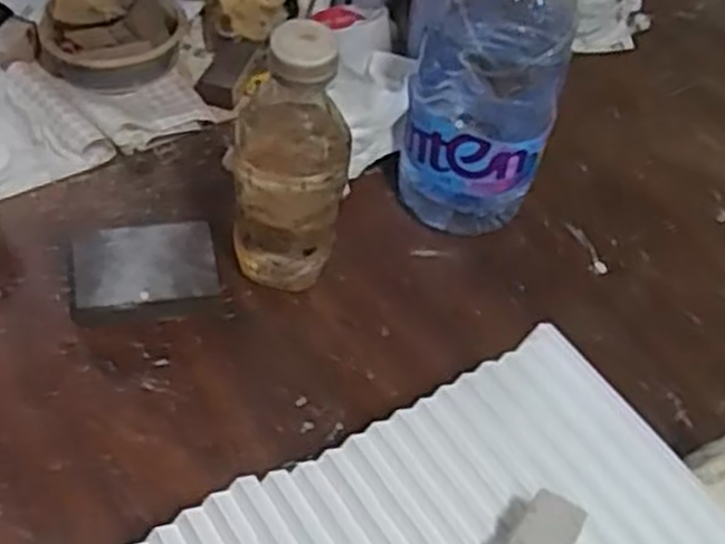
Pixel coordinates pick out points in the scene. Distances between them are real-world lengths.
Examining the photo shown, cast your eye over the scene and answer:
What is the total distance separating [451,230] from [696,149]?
0.252 metres

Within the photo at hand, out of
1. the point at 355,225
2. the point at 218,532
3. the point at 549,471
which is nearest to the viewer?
the point at 218,532

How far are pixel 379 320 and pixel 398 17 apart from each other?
1.135ft

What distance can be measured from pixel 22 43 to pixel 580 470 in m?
0.625

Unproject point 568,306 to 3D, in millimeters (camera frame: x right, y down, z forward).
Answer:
(152, 26, 677)

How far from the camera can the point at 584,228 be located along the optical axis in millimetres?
720

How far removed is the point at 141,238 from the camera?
637mm

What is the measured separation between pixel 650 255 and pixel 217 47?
1.376ft

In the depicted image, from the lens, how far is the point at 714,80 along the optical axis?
0.871 meters

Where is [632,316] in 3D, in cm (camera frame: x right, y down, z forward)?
(19.9, 3.3, 67.7)

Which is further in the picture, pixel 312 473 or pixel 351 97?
pixel 351 97

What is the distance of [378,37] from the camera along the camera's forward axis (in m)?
0.760

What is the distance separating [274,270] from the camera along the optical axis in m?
0.631

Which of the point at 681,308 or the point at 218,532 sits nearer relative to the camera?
the point at 218,532

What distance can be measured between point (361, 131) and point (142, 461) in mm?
275

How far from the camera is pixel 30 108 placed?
72.7cm

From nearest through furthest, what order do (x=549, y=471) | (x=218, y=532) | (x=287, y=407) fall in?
(x=218, y=532) < (x=549, y=471) < (x=287, y=407)

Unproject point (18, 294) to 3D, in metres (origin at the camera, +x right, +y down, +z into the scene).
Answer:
(-0.248, 0.016, 0.622)

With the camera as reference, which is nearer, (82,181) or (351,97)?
(351,97)

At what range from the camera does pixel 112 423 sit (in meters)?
0.567

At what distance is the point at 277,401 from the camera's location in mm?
596

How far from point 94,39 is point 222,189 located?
21.9 cm

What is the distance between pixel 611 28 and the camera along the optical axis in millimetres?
879
